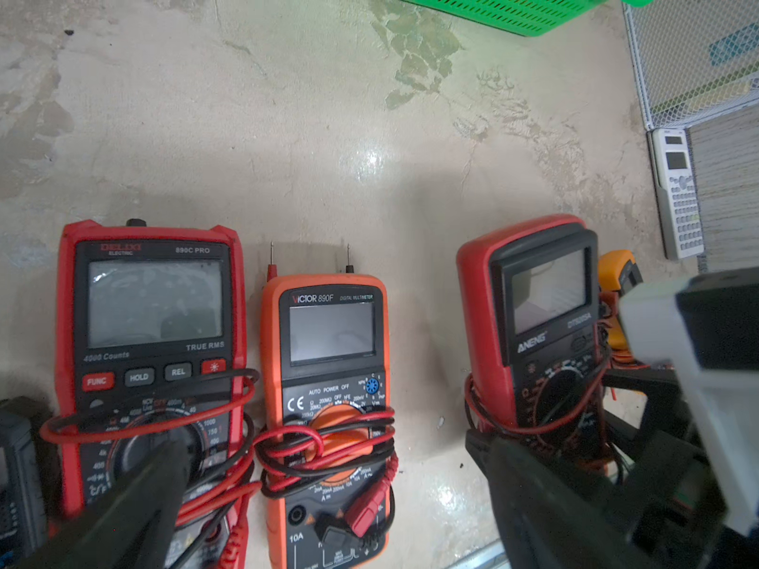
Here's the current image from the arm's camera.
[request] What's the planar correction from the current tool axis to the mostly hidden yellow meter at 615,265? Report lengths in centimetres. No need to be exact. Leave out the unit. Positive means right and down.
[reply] (28, 5)
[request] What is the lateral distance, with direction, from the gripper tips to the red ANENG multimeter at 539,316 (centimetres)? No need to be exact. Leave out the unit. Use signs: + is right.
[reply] 12
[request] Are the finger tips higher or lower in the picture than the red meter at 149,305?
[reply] Lower
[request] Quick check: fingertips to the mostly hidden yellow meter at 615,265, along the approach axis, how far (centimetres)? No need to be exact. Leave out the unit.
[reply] 23
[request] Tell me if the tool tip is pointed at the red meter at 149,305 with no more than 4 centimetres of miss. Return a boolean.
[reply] False
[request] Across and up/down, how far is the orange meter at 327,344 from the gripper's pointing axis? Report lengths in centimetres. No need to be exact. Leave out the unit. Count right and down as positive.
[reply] (-1, 3)
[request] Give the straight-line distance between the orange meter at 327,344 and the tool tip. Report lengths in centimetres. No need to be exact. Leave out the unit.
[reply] 9
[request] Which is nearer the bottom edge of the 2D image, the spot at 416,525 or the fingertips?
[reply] The spot at 416,525
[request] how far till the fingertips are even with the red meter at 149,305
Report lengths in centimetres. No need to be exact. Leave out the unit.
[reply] 7
